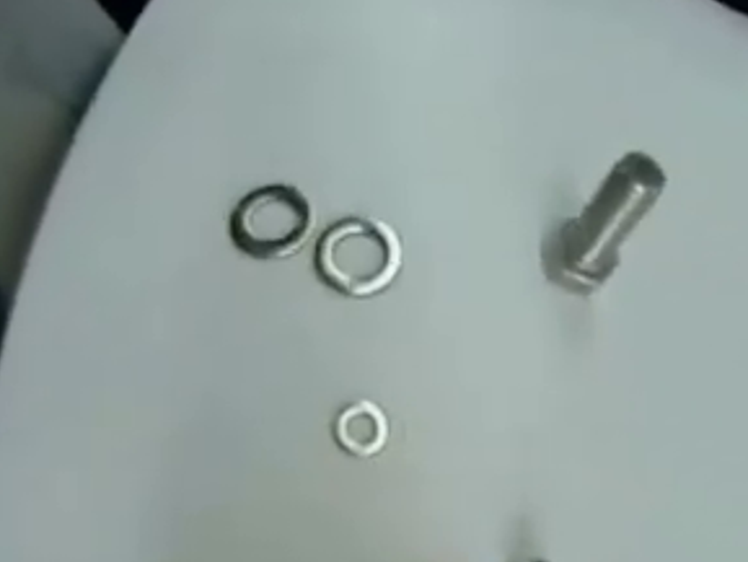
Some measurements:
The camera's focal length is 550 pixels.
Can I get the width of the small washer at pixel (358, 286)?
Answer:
3 cm
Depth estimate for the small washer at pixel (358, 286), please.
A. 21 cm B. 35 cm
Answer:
A. 21 cm
